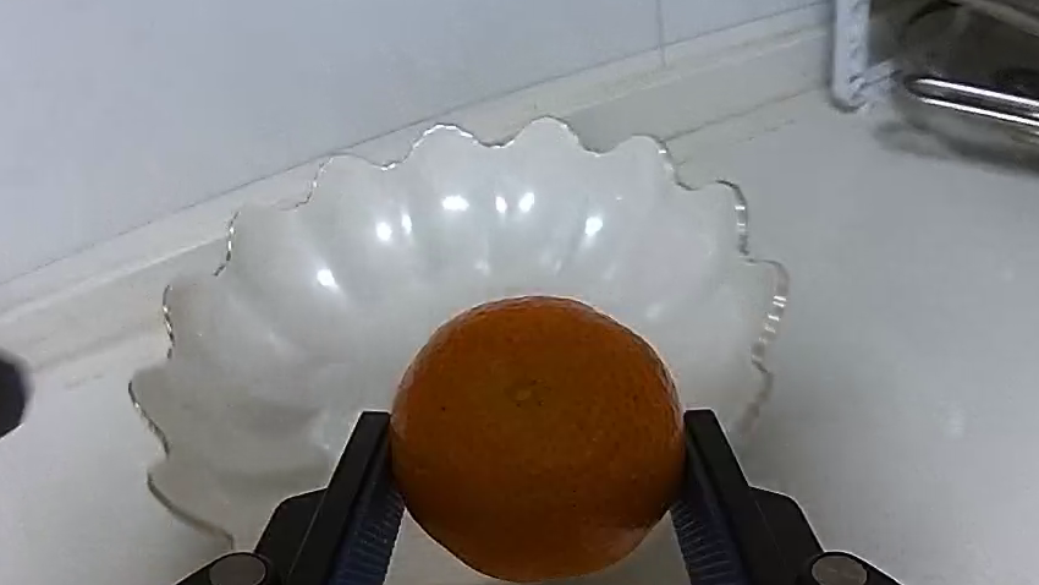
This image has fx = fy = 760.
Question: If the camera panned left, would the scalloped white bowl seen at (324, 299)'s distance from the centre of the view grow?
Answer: no

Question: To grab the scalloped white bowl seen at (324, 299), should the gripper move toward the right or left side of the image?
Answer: left

